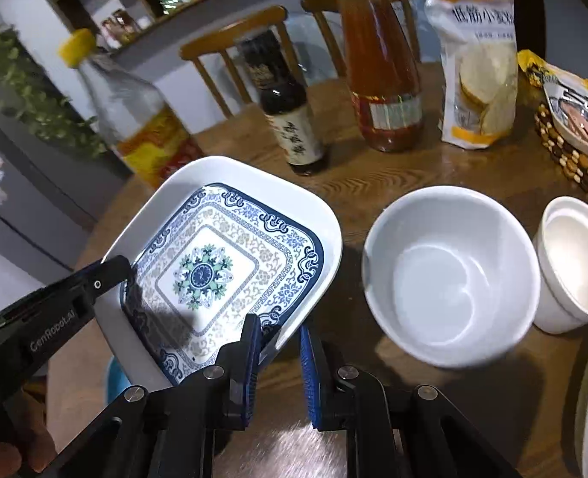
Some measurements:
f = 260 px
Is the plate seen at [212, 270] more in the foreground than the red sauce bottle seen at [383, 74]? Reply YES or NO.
YES
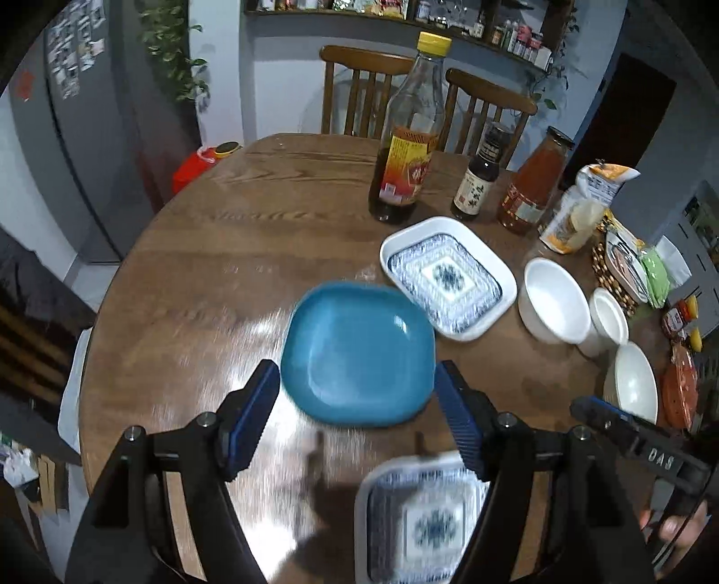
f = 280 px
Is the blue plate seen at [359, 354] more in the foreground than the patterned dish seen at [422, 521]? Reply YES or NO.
NO
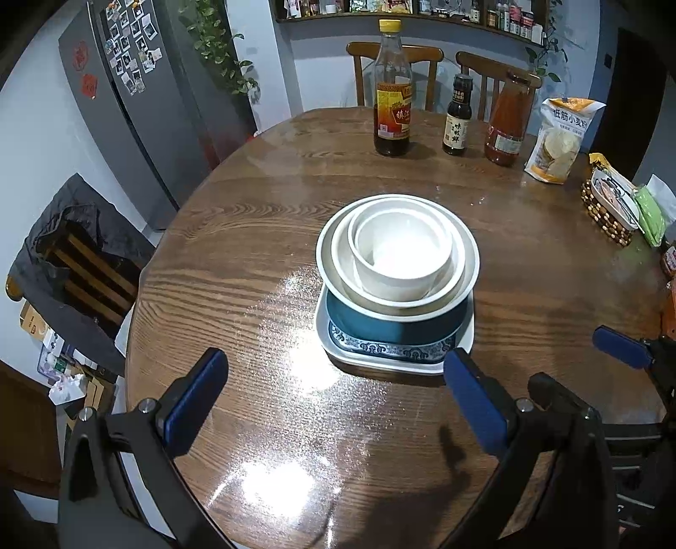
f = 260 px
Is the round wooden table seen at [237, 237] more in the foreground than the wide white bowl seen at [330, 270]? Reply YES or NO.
NO
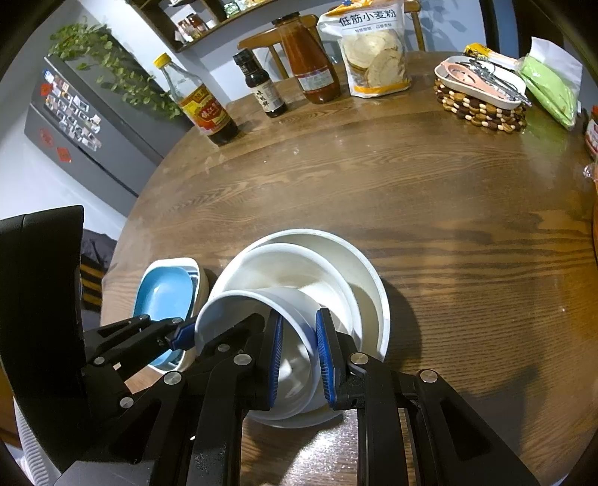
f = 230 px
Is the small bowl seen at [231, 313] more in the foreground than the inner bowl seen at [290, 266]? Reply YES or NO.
YES
